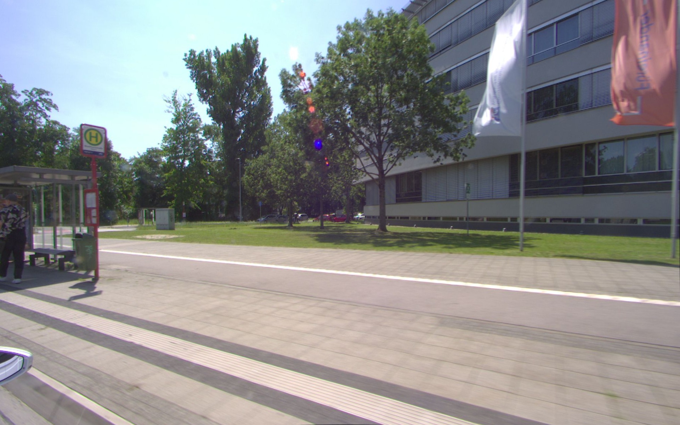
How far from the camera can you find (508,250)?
10.4 meters

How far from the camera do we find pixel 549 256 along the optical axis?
351 inches

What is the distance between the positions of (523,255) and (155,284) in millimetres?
8728

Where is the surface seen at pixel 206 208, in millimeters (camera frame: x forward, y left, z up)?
(75236, 28980, 2155)

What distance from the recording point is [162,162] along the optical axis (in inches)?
2735

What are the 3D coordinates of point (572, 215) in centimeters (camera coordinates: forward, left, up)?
(1907, -1272, 17)

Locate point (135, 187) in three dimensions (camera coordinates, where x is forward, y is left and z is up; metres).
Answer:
(69.42, 40.99, 6.08)

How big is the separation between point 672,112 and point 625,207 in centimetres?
1080

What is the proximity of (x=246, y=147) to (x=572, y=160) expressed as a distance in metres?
54.7

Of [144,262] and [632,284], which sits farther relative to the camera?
[144,262]

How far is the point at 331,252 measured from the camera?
35.4 feet

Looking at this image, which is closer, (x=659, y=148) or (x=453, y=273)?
(x=453, y=273)

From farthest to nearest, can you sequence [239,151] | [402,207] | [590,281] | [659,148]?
[239,151] > [402,207] > [659,148] > [590,281]

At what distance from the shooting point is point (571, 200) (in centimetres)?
1909

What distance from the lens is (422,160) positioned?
28.4 metres

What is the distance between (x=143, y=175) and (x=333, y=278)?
70.2 meters

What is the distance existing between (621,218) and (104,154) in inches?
845

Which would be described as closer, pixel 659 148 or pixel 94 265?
pixel 94 265

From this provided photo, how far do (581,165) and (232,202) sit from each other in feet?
189

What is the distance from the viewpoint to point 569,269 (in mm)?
7117

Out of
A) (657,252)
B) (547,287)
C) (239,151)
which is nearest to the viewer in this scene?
(547,287)

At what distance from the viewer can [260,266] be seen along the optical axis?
8.55m

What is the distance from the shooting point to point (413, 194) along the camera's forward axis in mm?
30850
